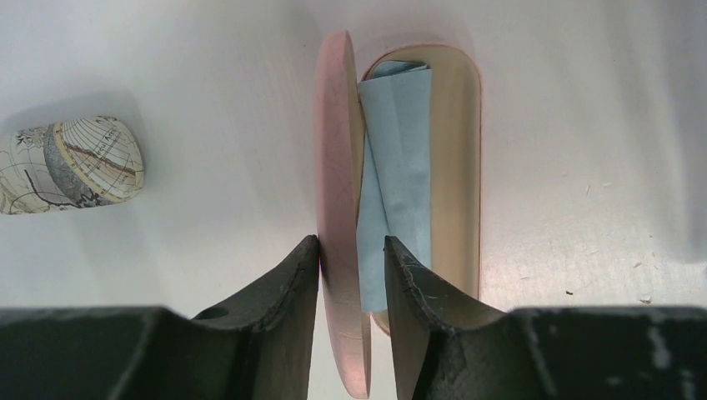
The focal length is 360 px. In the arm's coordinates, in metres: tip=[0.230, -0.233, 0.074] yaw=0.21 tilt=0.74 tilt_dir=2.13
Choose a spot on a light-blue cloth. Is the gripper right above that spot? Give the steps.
Light-blue cloth: pixel (393, 207)
Where the gripper would land: (351, 244)
Error right in the image ≈ 0.009 m
Error up in the image ≈ 0.007 m
Image right, in the arm's axes = (cos(yaw), sin(yaw)) = (cos(0.21), sin(0.21)) = (0.978, 0.208)
Image up, in the arm's axes = (-sin(yaw), cos(yaw)) = (-0.208, 0.978)
Move = error right × image right + error up × image up = 0.009 × (0.978, 0.208) + 0.007 × (-0.208, 0.978) = (0.007, 0.009) m
New position = tip + move = (0.230, -0.233) + (0.007, 0.009) = (0.237, -0.224) m
Distance to move = √(0.007² + 0.009²) = 0.011 m
Lined up (within 0.02 m)? 0.011 < 0.02, so yes
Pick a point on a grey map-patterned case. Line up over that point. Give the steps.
Grey map-patterned case: pixel (72, 160)
Where the gripper would land: (351, 244)
Error right in the image ≈ -0.200 m
Error up in the image ≈ 0.029 m
Image right, in the arm's axes = (cos(yaw), sin(yaw)) = (cos(0.21), sin(0.21)) = (0.978, 0.208)
Image up, in the arm's axes = (-sin(yaw), cos(yaw)) = (-0.208, 0.978)
Move = error right × image right + error up × image up = -0.200 × (0.978, 0.208) + 0.029 × (-0.208, 0.978) = (-0.202, -0.013) m
New position = tip + move = (0.230, -0.233) + (-0.202, -0.013) = (0.028, -0.246) m
Distance to move = √((-0.202)² + (-0.013)²) = 0.202 m
Already lined up (within 0.02 m)? 0.202 ≥ 0.02, so no
